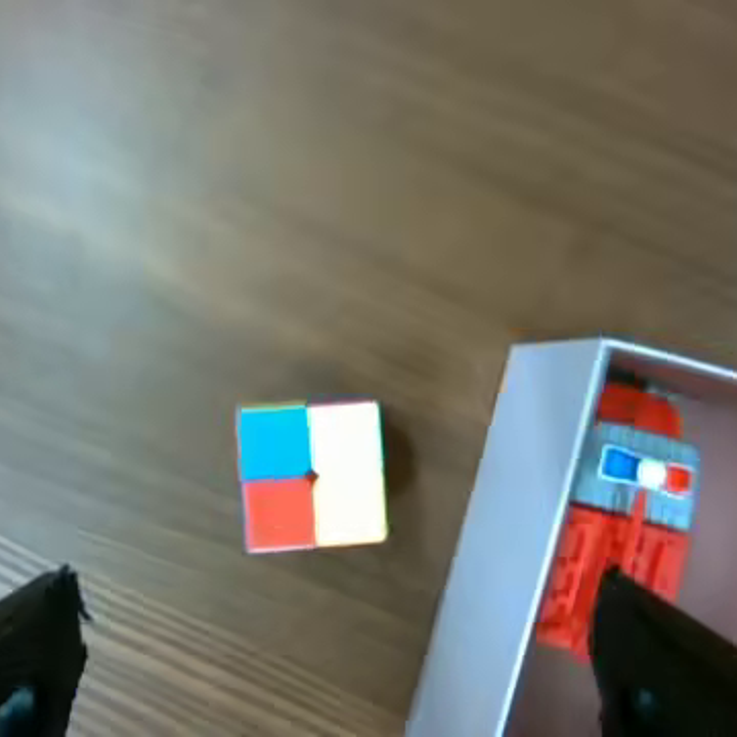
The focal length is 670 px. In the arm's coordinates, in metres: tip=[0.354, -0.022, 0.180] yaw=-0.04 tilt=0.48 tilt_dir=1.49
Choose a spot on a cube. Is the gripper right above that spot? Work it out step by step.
Cube: at (310, 443)
Spot straight below the gripper: (329, 470)
Offset right in the picture ≈ -0.007 m
Offset up in the picture ≈ 0.010 m
Picture right, in the arm's axes = (cos(yaw), sin(yaw)) = (cos(-0.04), sin(-0.04)) = (0.999, -0.040)
Picture up, in the arm's axes = (-sin(yaw), cos(yaw)) = (0.040, 0.999)
Move = offset right × picture right + offset up × picture up = -0.007 × (0.999, -0.040) + 0.010 × (0.040, 0.999) = (-0.007, 0.010) m
Target = tip + move = (0.354, -0.022) + (-0.007, 0.010) = (0.347, -0.012) m
Length of the move = √((-0.007)² + 0.010²) = 0.012 m
Lined up (within 0.02 m)? 0.012 < 0.02, so yes
